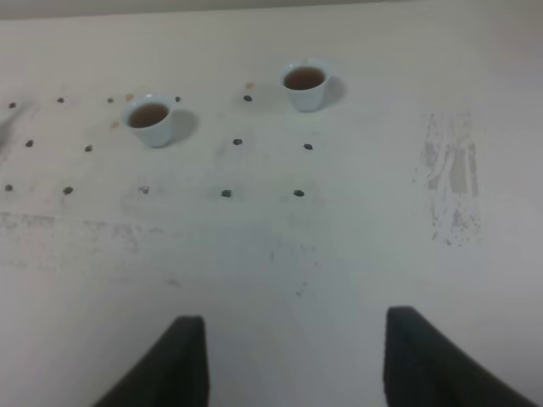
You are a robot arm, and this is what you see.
Operator: Grasp planning: width of the cup near x=304, y=78, in centimeters? Tell me briefly.
Robot: Maybe 5.0 cm.
Operator: How far is the cup near x=304, y=78 from me, looking through this camera, in centimeters? Tell me briefly.
Robot: It's about 54.9 cm away.
